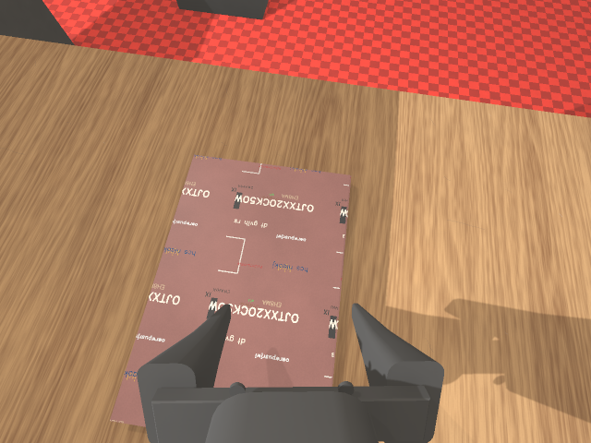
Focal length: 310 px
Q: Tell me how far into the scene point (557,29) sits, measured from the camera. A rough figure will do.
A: ~1.7 m
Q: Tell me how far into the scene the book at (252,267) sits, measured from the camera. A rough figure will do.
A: ~0.2 m
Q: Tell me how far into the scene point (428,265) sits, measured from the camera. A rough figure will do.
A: ~0.2 m
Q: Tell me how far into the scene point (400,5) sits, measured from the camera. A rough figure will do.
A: ~1.7 m
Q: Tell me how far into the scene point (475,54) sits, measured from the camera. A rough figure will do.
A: ~1.6 m
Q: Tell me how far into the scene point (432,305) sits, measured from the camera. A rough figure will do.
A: ~0.2 m
